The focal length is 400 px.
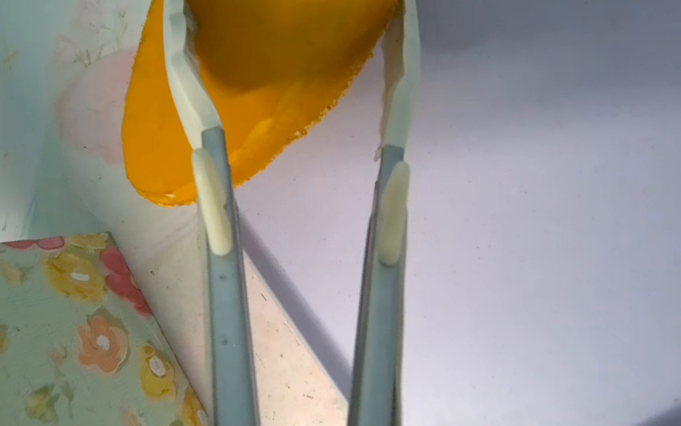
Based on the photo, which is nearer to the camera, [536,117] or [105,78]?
[536,117]

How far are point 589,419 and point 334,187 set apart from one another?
15.0cm

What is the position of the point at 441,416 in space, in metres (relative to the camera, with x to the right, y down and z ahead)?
(0.049, 0.095, 0.203)

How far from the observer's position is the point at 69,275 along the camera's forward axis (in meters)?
0.224

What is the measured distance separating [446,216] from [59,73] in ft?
0.947

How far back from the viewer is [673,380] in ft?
0.570

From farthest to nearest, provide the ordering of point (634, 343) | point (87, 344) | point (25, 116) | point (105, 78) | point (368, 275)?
point (25, 116), point (105, 78), point (87, 344), point (634, 343), point (368, 275)

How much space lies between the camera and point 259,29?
0.406 ft

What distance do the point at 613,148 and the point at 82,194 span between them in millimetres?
319

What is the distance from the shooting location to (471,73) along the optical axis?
0.190m

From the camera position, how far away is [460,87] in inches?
7.56

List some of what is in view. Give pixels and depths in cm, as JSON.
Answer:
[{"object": "flat round bun", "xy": [305, 7], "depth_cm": 11.9}]

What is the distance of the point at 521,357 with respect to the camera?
0.623 ft

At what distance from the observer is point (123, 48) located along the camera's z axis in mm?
254

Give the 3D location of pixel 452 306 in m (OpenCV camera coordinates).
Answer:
(0.053, 0.042, 0.198)

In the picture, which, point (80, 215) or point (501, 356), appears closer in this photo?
point (501, 356)

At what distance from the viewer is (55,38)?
279mm

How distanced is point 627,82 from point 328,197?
133 mm
